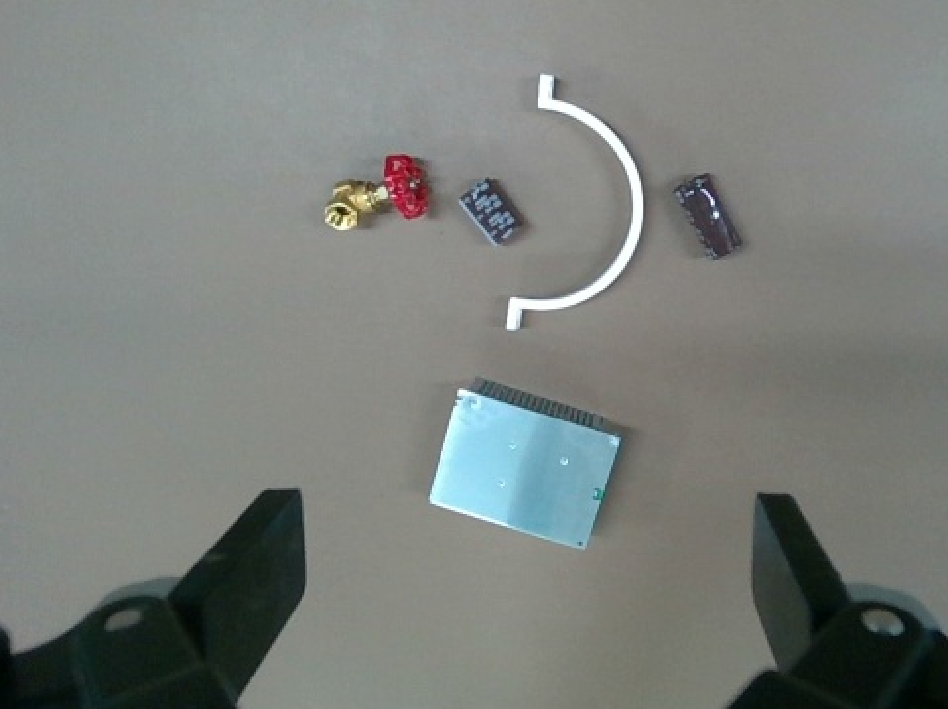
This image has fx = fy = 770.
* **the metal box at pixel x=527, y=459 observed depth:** 59.3 centimeters.
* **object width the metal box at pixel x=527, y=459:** 13.0 centimeters.
